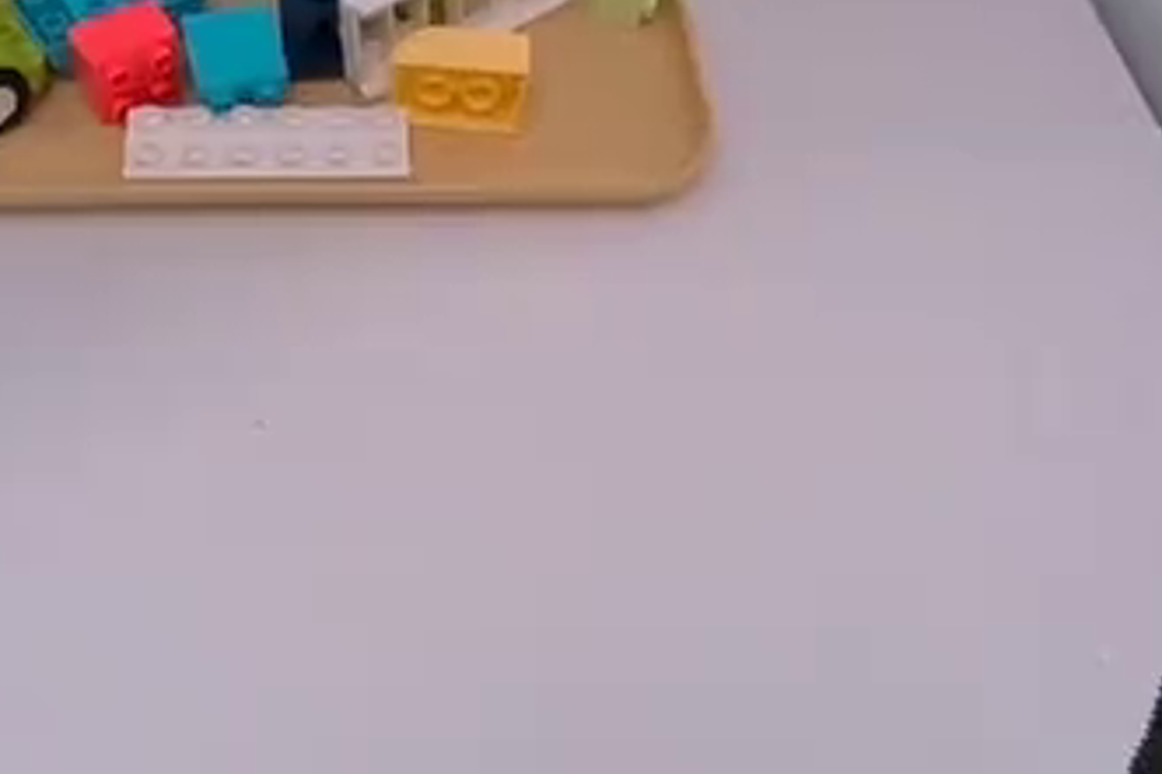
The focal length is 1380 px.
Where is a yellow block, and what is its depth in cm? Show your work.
Location: (460, 78)
Endpoints: (392, 72), (528, 84)
Span in pixels = √((528 − 392)² + (84 − 72)²) = 137 px
Real span ≈ 4.8 cm
Depth = focal length × real span ÷ span in pixels = 1380 × 4.8 ÷ 137 = 48.4 cm
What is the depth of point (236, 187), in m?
0.460
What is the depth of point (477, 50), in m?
0.477
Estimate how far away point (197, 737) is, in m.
0.360
